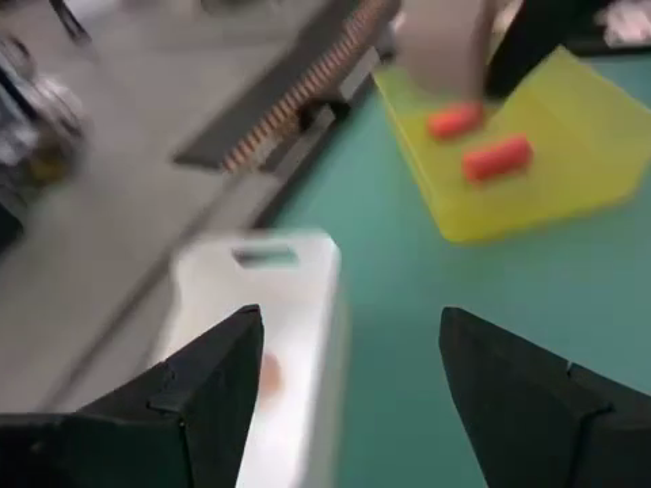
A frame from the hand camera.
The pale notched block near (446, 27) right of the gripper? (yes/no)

yes

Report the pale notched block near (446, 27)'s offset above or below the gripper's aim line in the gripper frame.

up by 77 mm

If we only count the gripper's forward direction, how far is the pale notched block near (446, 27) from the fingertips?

about 83 mm

